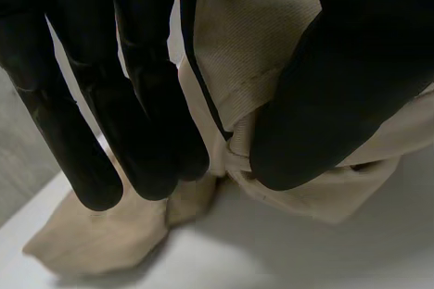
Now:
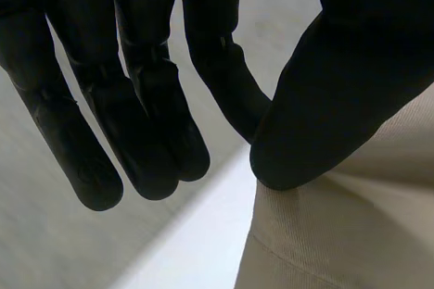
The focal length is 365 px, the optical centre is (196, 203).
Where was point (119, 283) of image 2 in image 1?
out of view
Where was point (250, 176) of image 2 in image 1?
hidden
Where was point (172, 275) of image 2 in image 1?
[3, 253]
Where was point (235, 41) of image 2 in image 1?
hidden
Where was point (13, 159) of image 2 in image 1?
out of view
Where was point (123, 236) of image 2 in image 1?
out of view
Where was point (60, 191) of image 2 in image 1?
out of view
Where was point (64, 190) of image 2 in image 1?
out of view
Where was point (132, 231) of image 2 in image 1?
out of view
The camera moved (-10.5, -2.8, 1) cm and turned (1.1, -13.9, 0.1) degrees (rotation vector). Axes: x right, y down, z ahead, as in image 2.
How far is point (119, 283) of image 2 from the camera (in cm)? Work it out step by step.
In image 1: out of view, so can't triangulate
Depth: about 64.5 cm
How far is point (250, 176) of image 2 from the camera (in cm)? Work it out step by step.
In image 1: hidden, so can't triangulate
Depth: about 63.4 cm
